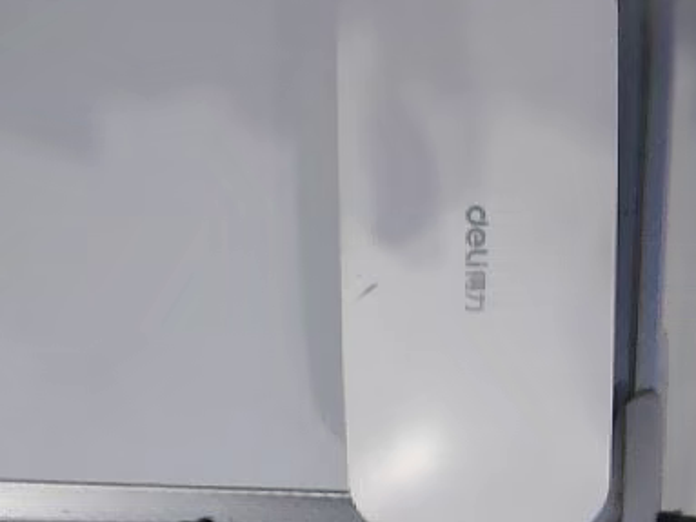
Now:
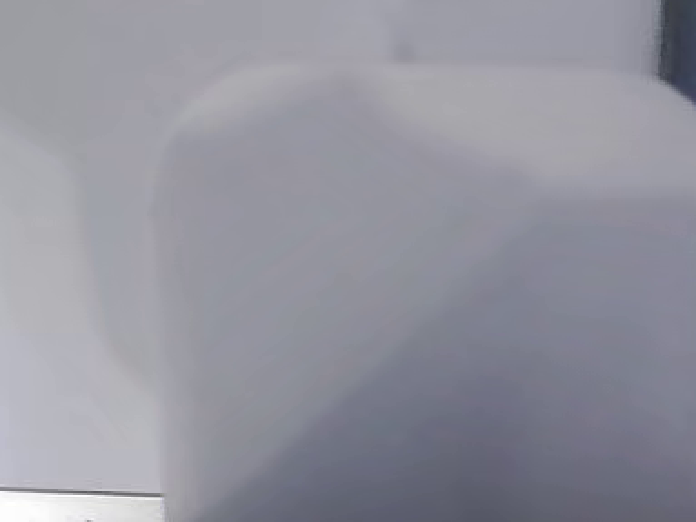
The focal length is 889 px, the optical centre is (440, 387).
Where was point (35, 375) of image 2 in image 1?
[19, 370]
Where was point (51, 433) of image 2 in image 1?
[32, 426]
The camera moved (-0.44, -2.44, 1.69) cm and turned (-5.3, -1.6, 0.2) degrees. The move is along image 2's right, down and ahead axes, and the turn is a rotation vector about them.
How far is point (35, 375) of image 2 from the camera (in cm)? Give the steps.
In image 1: (19, 370)
Lens distortion: small
With the camera's turn undone = (19, 370) rotated by (5.3, 1.6, -0.2) degrees = (46, 290)
Shift in y = 290 - 375 = -85 px
Pixels from centre = 290 - 387 = -97 px
Depth = (focal length * move down - pixels from centre * move ahead) / shift = (889 * (-2.44) - (-97) * 1.69) / (-85) = (-2169.16 - (-163.93)) / (-85) = -2005.23 / (-85) = 23.6 cm
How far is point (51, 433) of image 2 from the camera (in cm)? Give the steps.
In image 1: (32, 426)
Lens distortion: small
With the camera's turn undone = (32, 426) rotated by (5.3, 1.6, -0.2) degrees = (62, 345)
Shift in y = 345 - 433 = -88 px
Pixels from centre = 345 - 387 = -42 px
Depth = (focal length * move down - pixels from centre * move ahead) / shift = (889 * (-2.44) - (-42) * 1.69) / (-88) = (-2169.16 - (-70.98)) / (-88) = -2098.18 / (-88) = 23.8 cm
